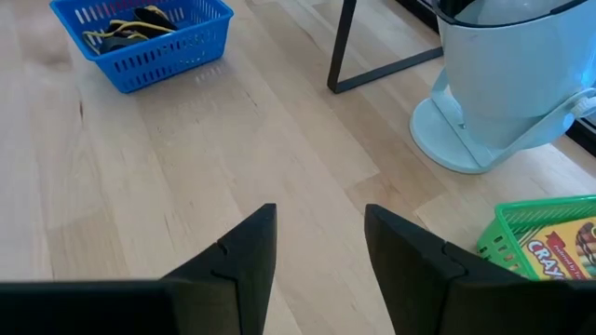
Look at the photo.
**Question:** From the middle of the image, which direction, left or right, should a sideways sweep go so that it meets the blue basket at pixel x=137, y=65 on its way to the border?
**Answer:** left

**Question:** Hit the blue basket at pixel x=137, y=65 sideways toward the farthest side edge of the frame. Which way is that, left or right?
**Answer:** right

